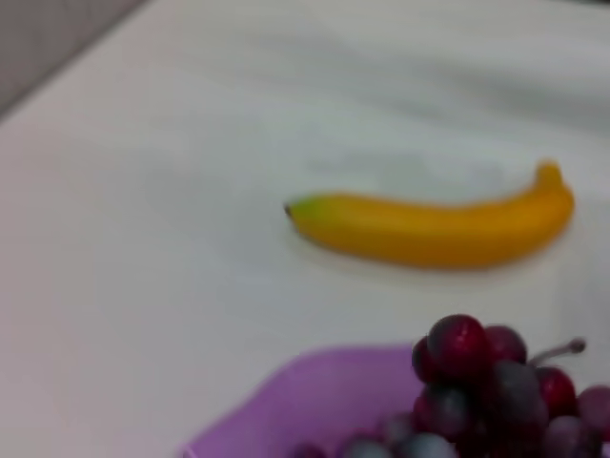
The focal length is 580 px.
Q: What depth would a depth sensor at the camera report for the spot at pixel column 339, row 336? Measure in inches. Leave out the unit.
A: 15
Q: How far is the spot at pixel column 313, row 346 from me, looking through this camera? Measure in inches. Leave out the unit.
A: 15
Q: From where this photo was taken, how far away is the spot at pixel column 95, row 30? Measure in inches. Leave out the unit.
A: 25
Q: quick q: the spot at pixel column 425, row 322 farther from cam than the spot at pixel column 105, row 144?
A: no
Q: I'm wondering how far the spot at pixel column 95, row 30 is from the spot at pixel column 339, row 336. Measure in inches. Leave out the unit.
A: 18
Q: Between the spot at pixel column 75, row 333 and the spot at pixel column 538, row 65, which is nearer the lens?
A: spot at pixel column 75, row 333
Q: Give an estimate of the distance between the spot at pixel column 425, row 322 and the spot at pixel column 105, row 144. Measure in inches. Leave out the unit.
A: 12
